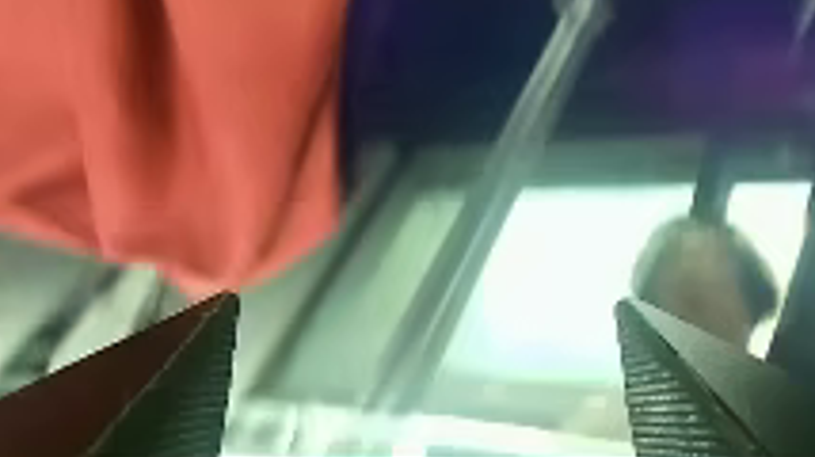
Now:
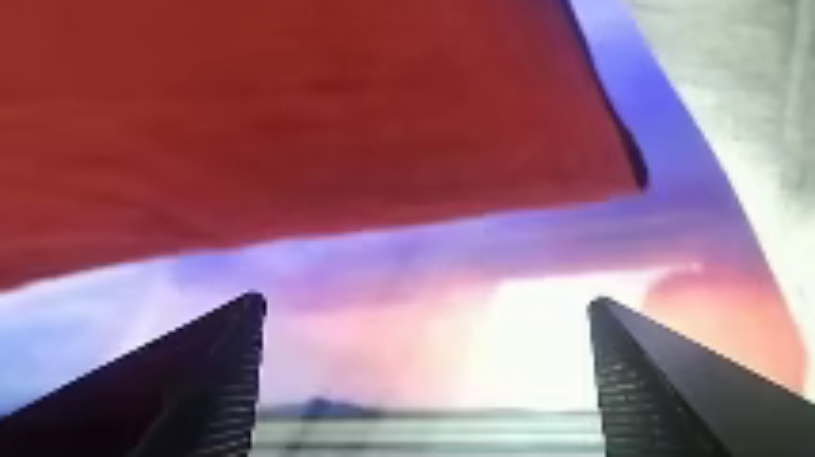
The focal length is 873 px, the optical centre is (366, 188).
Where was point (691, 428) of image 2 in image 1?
on the gripper
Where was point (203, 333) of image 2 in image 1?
on the gripper
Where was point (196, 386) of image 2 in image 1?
on the gripper
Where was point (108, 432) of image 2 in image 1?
on the gripper
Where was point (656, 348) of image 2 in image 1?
on the gripper
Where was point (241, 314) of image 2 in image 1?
on the gripper
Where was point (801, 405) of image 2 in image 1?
on the gripper
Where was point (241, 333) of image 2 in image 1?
on the gripper
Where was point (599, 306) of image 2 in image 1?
on the gripper
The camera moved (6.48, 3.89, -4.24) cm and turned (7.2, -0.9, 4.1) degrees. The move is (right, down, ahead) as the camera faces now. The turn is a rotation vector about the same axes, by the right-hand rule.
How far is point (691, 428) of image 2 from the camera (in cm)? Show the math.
Match in image 1: it moves with the camera, so can't triangulate
Estimated depth ≈ 12.0 cm
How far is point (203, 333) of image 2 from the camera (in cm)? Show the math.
Match in image 1: it moves with the camera, so can't triangulate
Estimated depth ≈ 14.2 cm
